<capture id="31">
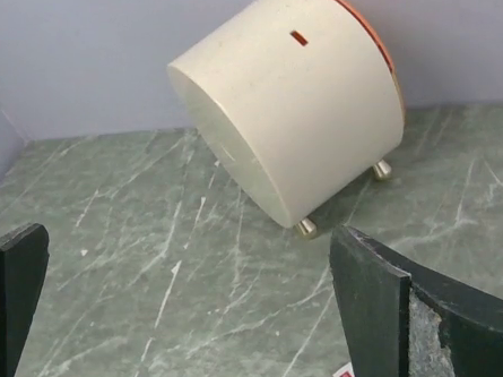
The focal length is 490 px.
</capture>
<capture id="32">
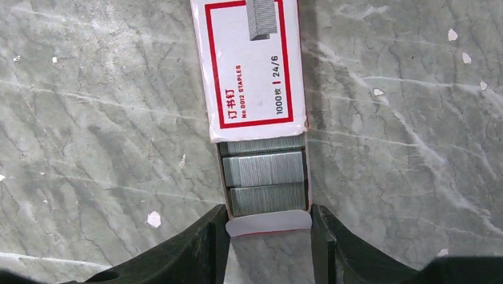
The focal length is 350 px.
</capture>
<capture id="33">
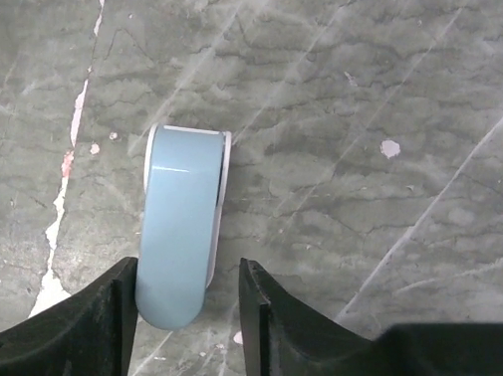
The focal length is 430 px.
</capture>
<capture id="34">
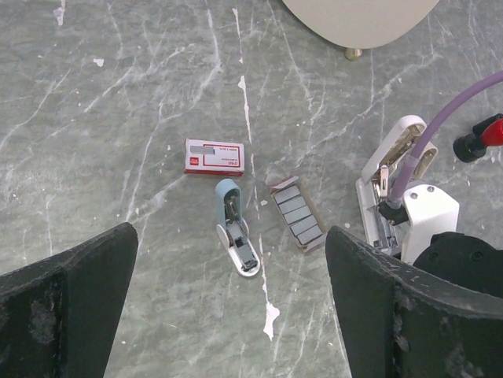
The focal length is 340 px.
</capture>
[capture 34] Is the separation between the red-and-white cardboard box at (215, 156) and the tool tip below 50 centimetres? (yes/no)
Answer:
yes
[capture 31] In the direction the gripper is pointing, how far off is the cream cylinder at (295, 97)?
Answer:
28.7 centimetres
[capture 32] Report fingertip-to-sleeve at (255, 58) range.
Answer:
6.4 centimetres
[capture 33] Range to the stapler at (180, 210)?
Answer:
13.4 centimetres
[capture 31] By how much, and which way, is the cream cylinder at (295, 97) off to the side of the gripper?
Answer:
9.2 centimetres right
